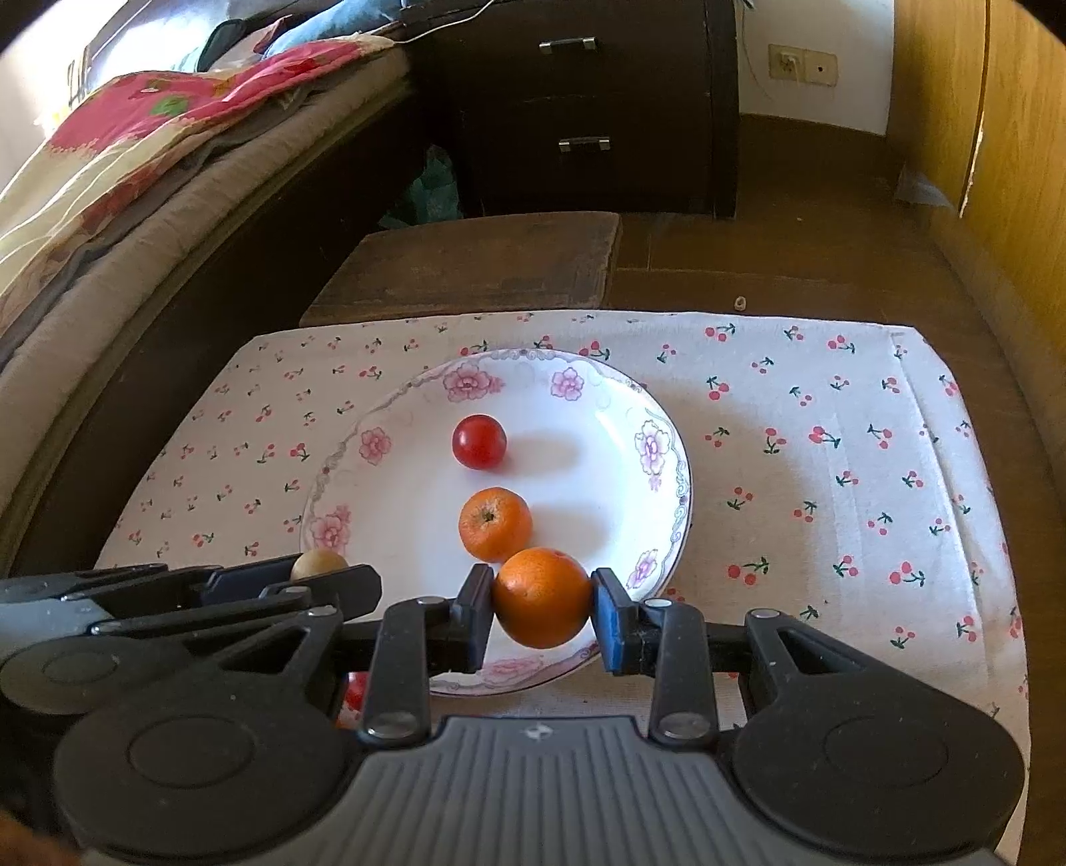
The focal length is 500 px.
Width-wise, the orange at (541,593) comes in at 2.7 centimeters.
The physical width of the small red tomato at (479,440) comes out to 2.8 centimeters.
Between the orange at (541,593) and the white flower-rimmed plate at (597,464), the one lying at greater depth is the white flower-rimmed plate.
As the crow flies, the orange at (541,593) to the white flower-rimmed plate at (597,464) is 12.7 centimeters.
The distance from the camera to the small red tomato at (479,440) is 24.7 centimeters.
